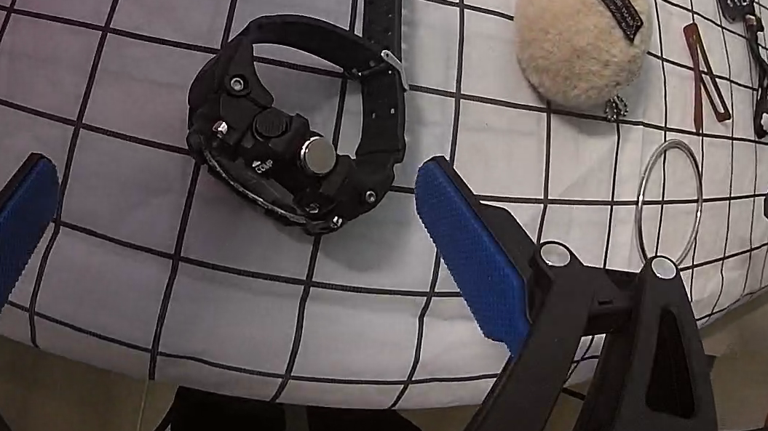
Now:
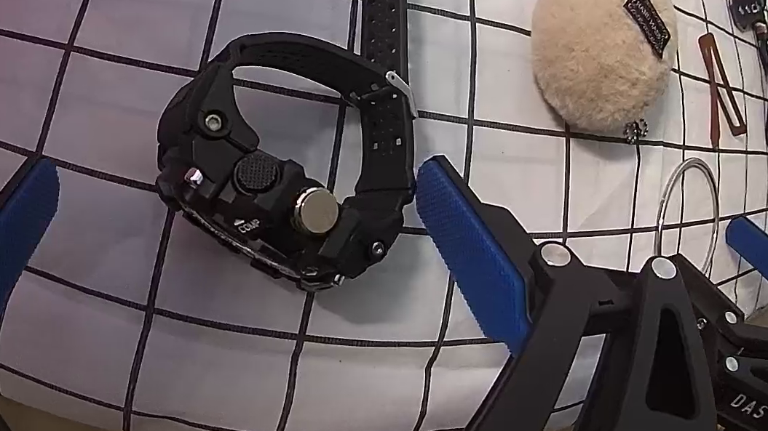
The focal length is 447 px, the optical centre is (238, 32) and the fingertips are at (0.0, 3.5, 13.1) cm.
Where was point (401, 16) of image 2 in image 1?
[397, 2]
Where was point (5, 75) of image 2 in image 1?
[46, 55]
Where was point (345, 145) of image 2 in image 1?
[347, 113]
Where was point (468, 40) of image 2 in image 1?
[457, 24]
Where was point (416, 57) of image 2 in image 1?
[409, 38]
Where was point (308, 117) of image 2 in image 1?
[315, 89]
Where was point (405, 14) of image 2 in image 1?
[400, 1]
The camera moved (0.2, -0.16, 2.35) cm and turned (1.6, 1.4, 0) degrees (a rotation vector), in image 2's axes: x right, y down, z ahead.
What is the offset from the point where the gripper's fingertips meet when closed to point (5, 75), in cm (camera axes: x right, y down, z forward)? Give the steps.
In image 1: (46, 55)
Lens distortion: too large to triangulate
Depth ≈ 14.4 cm
Right of the camera ≈ -8.3 cm
Down from the camera ≈ 1.6 cm
Offset = (right, down, depth) − fingertips = (-8.3, 1.6, 14.4) − (0.0, 3.5, 13.1) = (-8.3, -1.9, 1.3) cm
Would the fingertips close on that exact spot? no
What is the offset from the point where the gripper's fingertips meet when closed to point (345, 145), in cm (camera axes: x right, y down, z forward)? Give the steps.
In image 1: (347, 113)
Lens distortion: small
Corrected for the turn = (347, 113) rotated by (-1.6, -1.4, 0) degrees = (336, 125)
Shift in y = 125 − 145 = -20 px
Pixels from centre = 125 − 32 = 93 px
Depth = (focal length × move down − pixels from centre × move ahead) ÷ shift = (447 × (-0.16) − 93 × 2.35) ÷ (-20) = (-71.52 − 218.55) ÷ (-20) = -290.07 ÷ (-20) = 14.5 cm
Right of the camera ≈ 3.6 cm
Down from the camera ≈ 3.8 cm
Offset = (right, down, depth) − fingertips = (3.6, 3.8, 14.5) − (0.0, 3.5, 13.1) = (3.6, 0.3, 1.4) cm
Would the fingertips close on that exact spot? maybe
